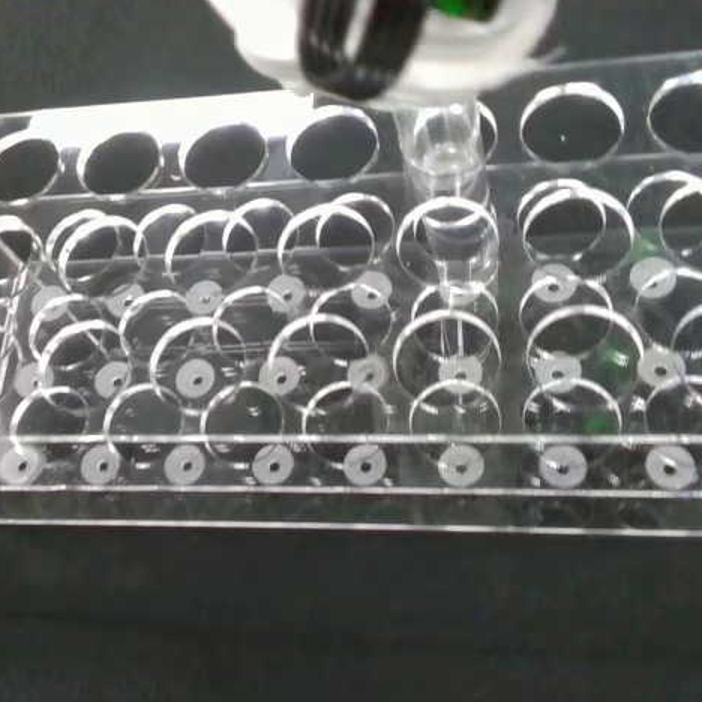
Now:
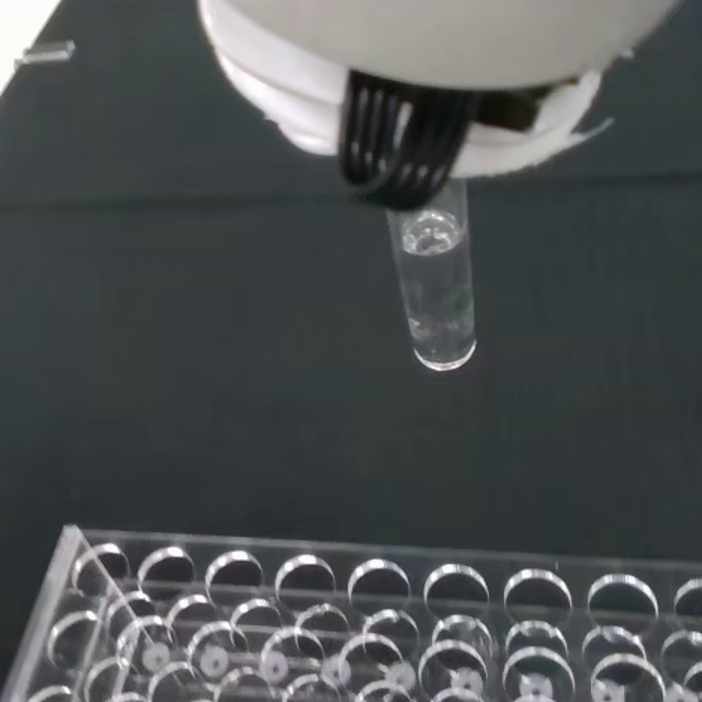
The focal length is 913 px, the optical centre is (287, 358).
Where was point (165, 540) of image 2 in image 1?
[16, 120]
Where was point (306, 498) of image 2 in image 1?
hidden
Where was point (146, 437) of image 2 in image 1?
[10, 41]
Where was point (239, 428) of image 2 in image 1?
[134, 14]
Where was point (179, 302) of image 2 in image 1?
out of view
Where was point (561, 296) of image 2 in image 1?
out of view
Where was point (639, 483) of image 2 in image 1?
[685, 13]
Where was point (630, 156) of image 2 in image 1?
out of view
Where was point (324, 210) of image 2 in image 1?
out of view
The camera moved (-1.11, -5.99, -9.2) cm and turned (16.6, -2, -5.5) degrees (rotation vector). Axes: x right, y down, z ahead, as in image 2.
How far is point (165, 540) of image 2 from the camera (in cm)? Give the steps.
Same point in image 1: (16, 120)
Lens distortion: small
With the camera's turn undone = (16, 120) rotated by (-16.6, 2, 5.5) degrees = (70, 368)
Parallax in y = 368 - 540 = -172 px
Pixels from centre = 368 - 358 = 10 px
Depth = (focal length · move down - pixels from centre · move ahead) / parallax = (913 · (-5.99) - 10 · (-9.2)) / (-172) = (-5468.87 - (-92)) / (-172) = -5376.87 / (-172) = 31.3 cm
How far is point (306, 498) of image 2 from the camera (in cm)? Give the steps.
Same point in image 1: hidden, so can't triangulate
Depth by eye ≈ 39.9 cm
